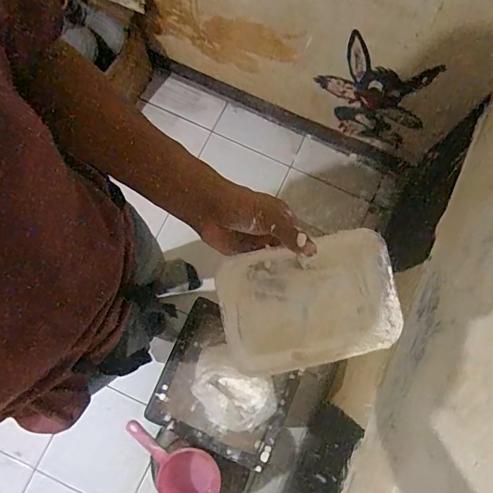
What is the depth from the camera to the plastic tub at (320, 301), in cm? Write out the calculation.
Edge pixels: (222, 323), (394, 283)
Real span parallel to the image plane ~ 18.3 cm
Apparent span = sqrt((394 - 222)**2 + (323 - 283)**2) = 177 px
Focal length ~ 430 px
Distance from the camera = focal length * real span / apparent span = 430 * 18.3 / 177 = 44.5 cm
